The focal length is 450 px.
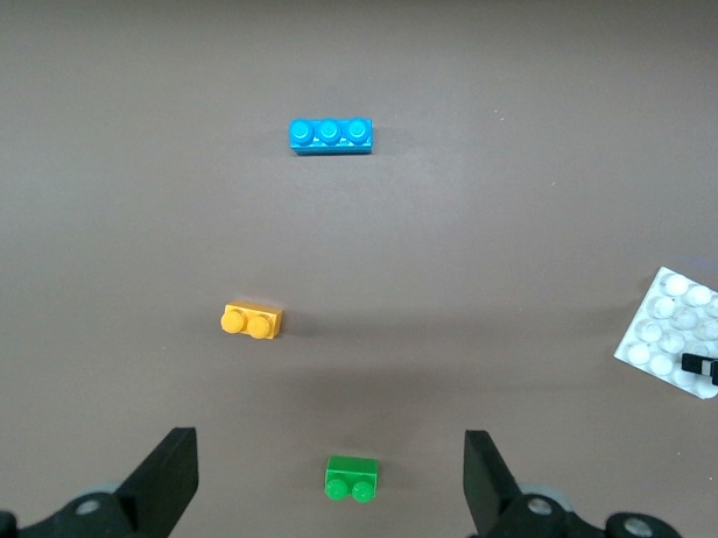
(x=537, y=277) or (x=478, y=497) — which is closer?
(x=478, y=497)

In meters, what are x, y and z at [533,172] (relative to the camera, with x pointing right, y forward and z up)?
(0.214, 0.552, 0.118)

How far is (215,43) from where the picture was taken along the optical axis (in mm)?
547

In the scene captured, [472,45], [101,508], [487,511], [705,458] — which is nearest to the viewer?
[101,508]

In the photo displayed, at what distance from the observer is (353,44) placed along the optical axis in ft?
1.785

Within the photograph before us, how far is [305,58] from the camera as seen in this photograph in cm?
54.6

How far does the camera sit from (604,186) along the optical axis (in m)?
0.552

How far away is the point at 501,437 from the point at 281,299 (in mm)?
335

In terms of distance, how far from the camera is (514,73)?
543mm

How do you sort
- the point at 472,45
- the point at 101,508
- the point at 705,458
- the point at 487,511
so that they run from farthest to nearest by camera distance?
1. the point at 705,458
2. the point at 472,45
3. the point at 487,511
4. the point at 101,508

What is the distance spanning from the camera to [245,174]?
1.835 feet

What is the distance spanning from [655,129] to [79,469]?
33.68 inches

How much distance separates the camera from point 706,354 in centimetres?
55.2

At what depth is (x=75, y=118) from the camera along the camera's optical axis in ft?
1.830

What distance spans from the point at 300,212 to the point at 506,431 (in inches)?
15.16

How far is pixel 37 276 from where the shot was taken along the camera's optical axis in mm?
575

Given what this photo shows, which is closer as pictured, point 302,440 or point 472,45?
point 472,45

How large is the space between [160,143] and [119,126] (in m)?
0.055

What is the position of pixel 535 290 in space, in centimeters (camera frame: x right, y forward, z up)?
(22.2, 56.4, -2.7)

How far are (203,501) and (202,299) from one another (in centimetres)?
27.1

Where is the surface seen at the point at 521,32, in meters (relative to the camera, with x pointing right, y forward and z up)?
(0.195, 0.538, 0.285)

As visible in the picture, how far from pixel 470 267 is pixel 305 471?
1.116 feet

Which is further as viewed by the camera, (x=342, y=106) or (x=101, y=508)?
(x=342, y=106)
